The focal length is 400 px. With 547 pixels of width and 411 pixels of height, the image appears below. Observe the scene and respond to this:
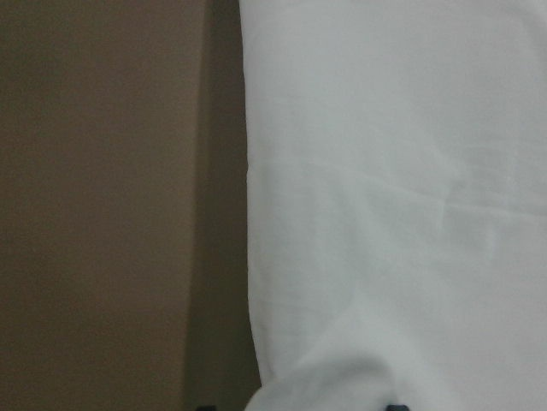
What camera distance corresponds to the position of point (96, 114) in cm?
16.3

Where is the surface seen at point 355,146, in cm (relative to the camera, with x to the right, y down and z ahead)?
(3.9, -2.9, 19.1)

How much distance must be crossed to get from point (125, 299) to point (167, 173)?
0.05 metres

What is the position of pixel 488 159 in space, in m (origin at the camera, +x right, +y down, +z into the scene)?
(0.119, -0.027, 0.220)

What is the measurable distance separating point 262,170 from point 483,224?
0.413ft

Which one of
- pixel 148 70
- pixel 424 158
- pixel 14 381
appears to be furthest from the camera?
pixel 424 158

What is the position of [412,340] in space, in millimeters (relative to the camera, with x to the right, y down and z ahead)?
(64, 61, 183)

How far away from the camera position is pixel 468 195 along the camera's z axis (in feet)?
0.69

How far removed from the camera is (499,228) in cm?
21.5

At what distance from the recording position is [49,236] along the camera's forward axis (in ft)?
0.49

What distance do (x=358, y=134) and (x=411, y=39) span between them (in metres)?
0.07

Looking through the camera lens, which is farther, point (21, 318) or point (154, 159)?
point (154, 159)

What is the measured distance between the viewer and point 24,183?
150mm

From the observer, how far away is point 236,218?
0.17 metres

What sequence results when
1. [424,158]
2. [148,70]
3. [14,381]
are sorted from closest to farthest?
[14,381] < [148,70] < [424,158]

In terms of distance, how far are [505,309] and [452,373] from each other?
0.157 ft

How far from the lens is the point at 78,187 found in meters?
0.16

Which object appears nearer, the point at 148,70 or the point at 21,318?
the point at 21,318

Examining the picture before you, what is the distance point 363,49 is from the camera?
0.20m

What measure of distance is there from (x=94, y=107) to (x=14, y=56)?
3.6 cm

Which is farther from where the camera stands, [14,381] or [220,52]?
[220,52]

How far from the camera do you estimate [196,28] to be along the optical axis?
18.3cm
